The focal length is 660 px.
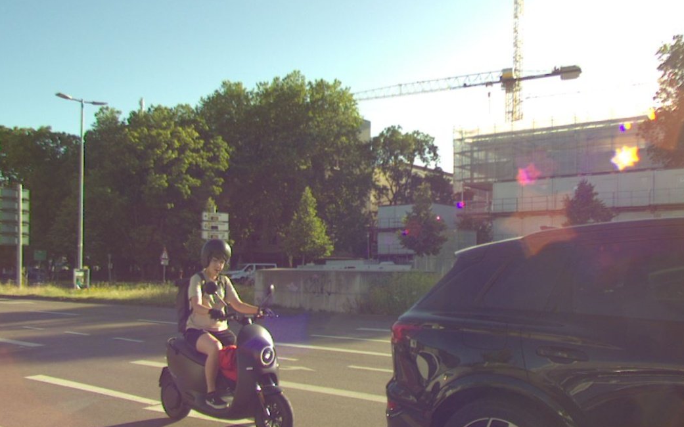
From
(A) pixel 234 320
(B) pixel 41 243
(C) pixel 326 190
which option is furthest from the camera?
(C) pixel 326 190

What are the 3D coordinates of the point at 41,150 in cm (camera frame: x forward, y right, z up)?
(7576, -3472, 705)

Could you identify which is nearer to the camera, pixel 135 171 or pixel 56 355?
pixel 56 355

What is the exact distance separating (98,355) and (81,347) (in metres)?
1.51

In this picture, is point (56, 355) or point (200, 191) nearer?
point (56, 355)

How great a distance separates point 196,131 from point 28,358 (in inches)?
2526

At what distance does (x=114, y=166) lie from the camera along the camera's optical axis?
63.0 meters

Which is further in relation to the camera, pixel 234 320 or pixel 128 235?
pixel 128 235

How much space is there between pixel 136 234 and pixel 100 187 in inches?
256

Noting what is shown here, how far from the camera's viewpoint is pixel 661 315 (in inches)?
115

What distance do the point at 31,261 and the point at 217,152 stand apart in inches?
837

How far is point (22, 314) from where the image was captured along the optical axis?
1979 centimetres

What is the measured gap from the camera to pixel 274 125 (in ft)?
264

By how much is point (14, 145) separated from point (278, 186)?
30.5 m

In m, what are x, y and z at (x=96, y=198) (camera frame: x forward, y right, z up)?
(59.56, -22.40, 1.34)

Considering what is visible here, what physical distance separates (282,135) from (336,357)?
71.0 meters

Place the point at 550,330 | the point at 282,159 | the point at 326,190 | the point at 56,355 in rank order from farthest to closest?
the point at 326,190, the point at 282,159, the point at 56,355, the point at 550,330

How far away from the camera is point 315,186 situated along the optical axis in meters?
78.4

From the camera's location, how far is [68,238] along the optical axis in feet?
187

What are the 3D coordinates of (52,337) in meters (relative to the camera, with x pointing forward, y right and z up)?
(13.28, -5.95, -2.49)

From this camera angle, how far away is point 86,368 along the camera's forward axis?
30.6 feet

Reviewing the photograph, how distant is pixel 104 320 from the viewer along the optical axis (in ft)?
56.4

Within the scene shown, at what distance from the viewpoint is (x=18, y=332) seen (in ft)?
47.6
